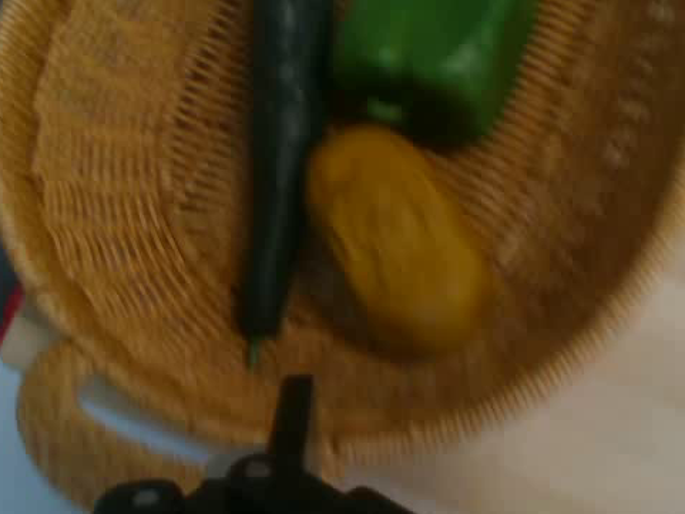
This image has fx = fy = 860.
From where the picture was taken, the spot at x=426, y=302 is about 31.0 cm away.
The camera sees the spot at x=73, y=225 at a depth of 34.4 cm.
The direct distance between the spot at x=32, y=382 and the spot at x=426, y=302 works out to 14.1 cm.
The distance from the spot at x=440, y=80 to the spot at x=476, y=427 is 12.5 cm.
The actual distance between the spot at x=73, y=225 and the spot at x=382, y=185 is close to 12.5 cm.
